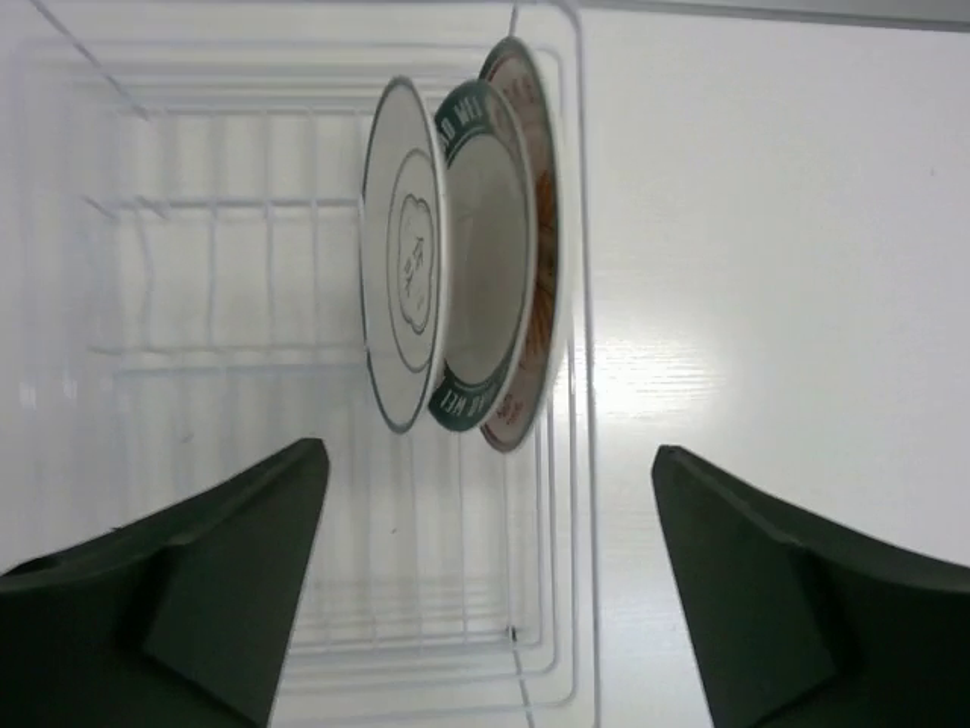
Input: In a straight line, how far is the orange-centred plate at pixel (541, 228) from the fingertips?
A. 23.1 cm
B. 6.6 cm
C. 12.4 cm
Output: C
